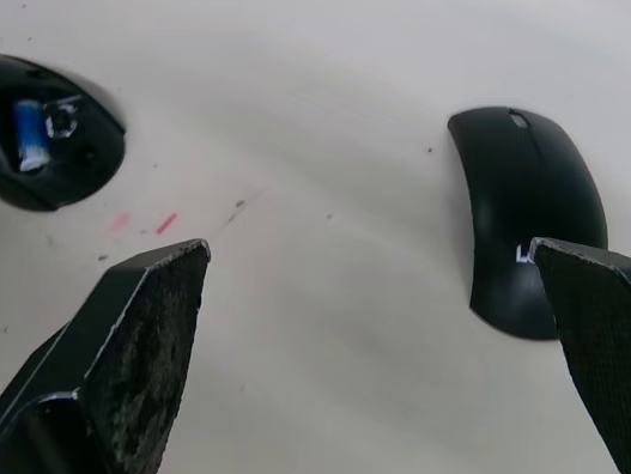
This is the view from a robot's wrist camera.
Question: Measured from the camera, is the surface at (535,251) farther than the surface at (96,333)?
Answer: yes

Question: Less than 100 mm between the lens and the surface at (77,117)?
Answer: no

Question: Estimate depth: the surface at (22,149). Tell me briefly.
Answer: The depth of the surface at (22,149) is 195 mm.

